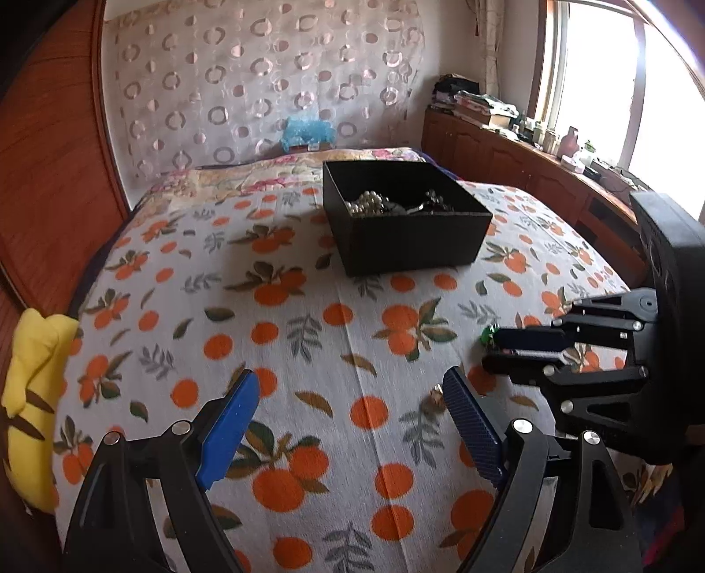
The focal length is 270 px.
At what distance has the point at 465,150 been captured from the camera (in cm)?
156.2

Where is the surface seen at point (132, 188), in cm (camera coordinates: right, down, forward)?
(-170.3, -86.2, 145.0)

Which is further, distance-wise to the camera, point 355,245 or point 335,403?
point 355,245

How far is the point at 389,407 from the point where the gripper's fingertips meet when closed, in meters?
0.039

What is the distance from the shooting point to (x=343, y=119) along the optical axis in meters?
1.711

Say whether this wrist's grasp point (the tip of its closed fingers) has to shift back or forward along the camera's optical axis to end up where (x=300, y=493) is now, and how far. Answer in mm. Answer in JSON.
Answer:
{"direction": "back", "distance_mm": 20}

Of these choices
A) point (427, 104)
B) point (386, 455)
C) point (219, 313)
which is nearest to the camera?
point (386, 455)

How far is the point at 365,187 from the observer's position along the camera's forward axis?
0.929 ft

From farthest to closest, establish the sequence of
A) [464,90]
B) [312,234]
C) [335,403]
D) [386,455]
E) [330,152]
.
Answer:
[464,90], [330,152], [312,234], [335,403], [386,455]

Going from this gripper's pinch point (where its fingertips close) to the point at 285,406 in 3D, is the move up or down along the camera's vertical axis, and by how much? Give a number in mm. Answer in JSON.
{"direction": "down", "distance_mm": 26}

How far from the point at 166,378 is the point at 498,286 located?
0.281 meters

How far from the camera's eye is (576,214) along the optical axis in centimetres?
93.7

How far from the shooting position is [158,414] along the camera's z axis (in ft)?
0.420

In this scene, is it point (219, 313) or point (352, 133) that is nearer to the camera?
point (219, 313)

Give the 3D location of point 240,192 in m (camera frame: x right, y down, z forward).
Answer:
(-0.456, -0.441, 0.985)

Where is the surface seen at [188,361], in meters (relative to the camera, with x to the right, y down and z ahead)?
(-0.111, 0.042, 0.157)

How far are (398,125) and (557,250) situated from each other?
2036 mm

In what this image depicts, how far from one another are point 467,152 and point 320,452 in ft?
6.507

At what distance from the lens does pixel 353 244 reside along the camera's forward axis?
7.65 inches

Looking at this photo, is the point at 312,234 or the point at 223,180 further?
the point at 223,180

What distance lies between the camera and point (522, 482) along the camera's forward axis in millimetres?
45

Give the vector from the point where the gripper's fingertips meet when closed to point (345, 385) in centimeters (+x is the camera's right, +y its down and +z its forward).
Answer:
(-0.4, 1.6, 2.6)

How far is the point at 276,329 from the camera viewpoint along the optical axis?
0.181 m

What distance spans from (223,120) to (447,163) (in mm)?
1686

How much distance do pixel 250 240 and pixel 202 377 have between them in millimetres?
148

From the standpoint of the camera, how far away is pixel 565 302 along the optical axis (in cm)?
21.8

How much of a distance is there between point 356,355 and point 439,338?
6.0cm
